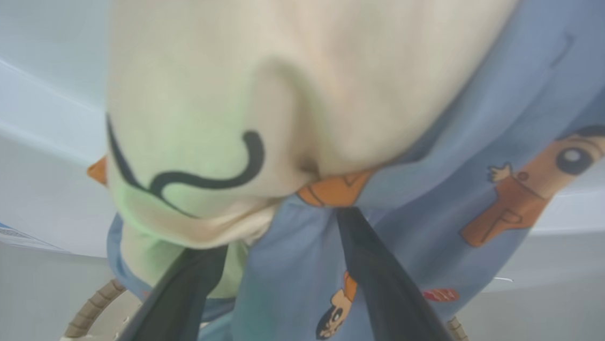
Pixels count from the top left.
How far off is the surface at <507, 305> from whoever took this picture? Use centimeters.
The surface at <507, 305> sits about 39.2 cm away.

Could you work out the distance between the surface at <551, 323> and the surface at <68, 303>? Use centimeters.
roughly 62.9 cm

In this photo, does the surface at <20, 290> lie less than 10 cm from the point the shot was taken from?
No.

Distance of the surface at <551, 323> from the lens? Use centimeters.
The camera is 39.7 cm from the surface at <551, 323>.

For this image, determine the depth of the surface at <83, 293>. Use centimeters.
It's about 26.8 cm away.

what depth is the surface at <55, 309> at
Use centimeters.
It's about 25.4 cm away.

